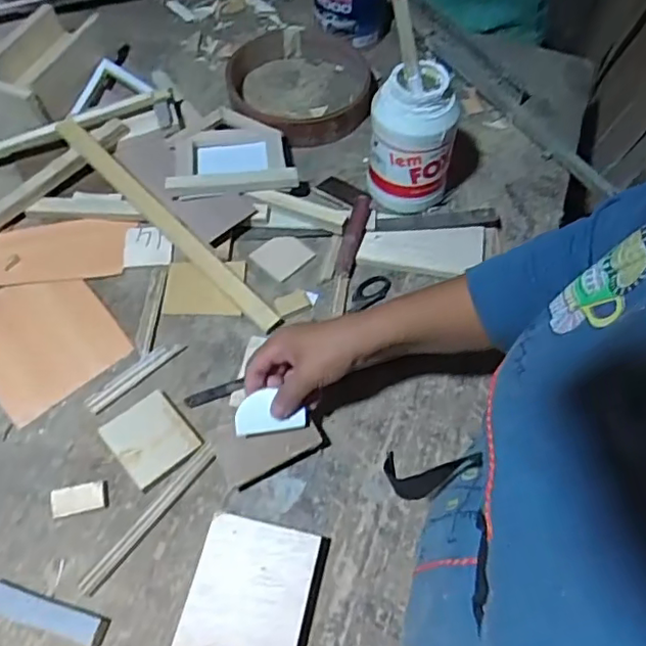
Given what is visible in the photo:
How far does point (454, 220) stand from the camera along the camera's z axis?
713mm

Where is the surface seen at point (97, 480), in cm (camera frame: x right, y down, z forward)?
(-21.0, 14.7, 57.2)

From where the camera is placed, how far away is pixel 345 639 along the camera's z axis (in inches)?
19.88

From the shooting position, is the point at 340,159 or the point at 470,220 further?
the point at 340,159

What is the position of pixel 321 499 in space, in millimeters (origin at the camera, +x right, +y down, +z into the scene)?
(-1, 163, 568)

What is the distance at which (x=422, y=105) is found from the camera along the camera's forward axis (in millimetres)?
618

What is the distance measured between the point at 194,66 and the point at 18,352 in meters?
0.484

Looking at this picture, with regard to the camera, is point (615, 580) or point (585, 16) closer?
point (615, 580)

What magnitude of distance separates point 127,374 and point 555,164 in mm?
573

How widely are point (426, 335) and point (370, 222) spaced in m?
0.253

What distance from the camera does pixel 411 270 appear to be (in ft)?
2.284

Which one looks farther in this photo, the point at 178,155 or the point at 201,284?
the point at 178,155

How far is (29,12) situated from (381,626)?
98.8cm

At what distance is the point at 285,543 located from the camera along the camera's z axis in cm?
51.8

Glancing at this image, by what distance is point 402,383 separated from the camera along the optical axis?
62.2 centimetres

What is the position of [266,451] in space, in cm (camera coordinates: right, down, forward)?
(-5.2, 11.7, 55.9)

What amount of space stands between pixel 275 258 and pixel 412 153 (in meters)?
0.192

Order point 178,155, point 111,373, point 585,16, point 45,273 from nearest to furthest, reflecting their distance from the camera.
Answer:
point 111,373 → point 45,273 → point 178,155 → point 585,16

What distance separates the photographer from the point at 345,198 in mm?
738

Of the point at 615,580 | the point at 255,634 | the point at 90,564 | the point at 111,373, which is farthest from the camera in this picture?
the point at 111,373

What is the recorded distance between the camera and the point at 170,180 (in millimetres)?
712

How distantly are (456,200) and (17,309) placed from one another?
1.692 feet

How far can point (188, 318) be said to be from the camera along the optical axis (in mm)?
671
